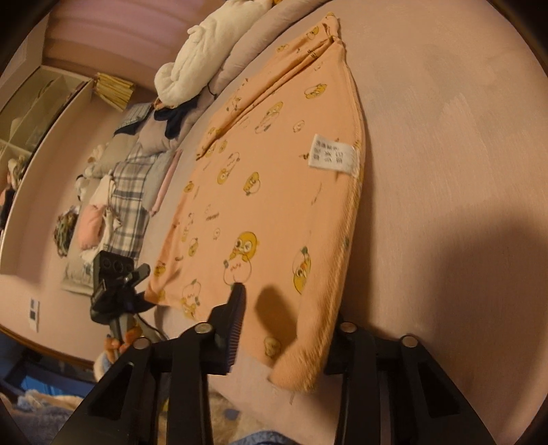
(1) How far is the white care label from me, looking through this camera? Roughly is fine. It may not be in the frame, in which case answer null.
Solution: 11cm.
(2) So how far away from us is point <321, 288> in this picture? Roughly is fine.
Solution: 9cm.
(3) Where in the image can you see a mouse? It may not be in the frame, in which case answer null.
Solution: null
